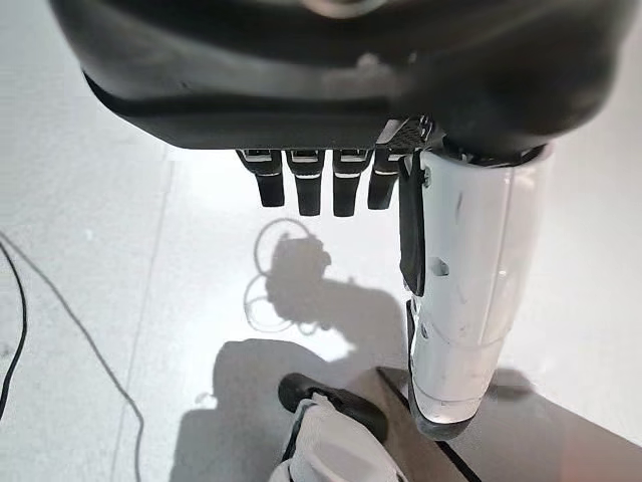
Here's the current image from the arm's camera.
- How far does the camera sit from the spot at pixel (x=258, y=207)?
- roughly 21.8 in
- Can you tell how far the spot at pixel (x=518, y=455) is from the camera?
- roughly 20.7 in
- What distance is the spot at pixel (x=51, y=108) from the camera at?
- roughly 21.4 in
